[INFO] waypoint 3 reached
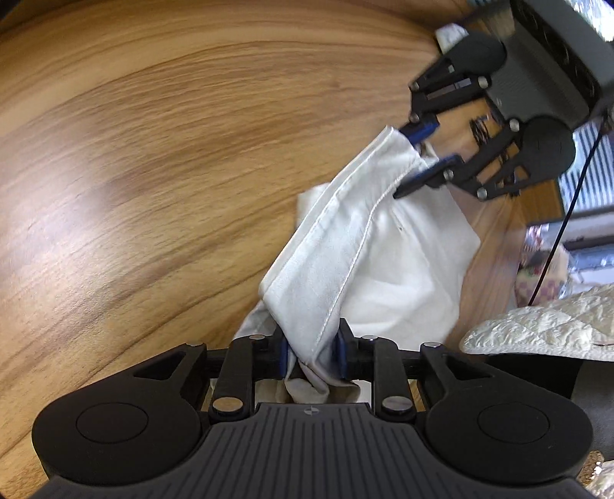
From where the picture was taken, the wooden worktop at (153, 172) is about 15cm away.
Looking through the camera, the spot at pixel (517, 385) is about 6cm away.
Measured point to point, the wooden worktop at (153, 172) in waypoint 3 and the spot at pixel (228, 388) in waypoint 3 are 14cm apart.
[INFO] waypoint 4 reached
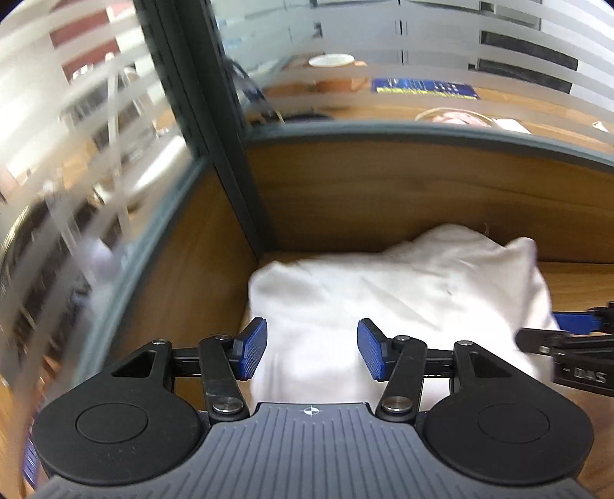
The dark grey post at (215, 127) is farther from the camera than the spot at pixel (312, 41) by 4cm.
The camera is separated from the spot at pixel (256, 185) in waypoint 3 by 19cm.
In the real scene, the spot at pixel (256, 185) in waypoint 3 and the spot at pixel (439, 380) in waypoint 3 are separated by 16cm, point to point.
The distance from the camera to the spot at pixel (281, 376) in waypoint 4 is 20cm.
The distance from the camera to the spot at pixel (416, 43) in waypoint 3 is 42cm.
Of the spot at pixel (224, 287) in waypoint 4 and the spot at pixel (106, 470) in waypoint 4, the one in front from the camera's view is the spot at pixel (106, 470) in waypoint 4.
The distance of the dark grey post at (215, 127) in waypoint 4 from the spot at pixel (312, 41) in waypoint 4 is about 10cm.
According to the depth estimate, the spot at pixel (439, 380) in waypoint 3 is 7cm from the camera.
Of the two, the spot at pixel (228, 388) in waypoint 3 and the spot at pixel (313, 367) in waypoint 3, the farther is the spot at pixel (313, 367) in waypoint 3.
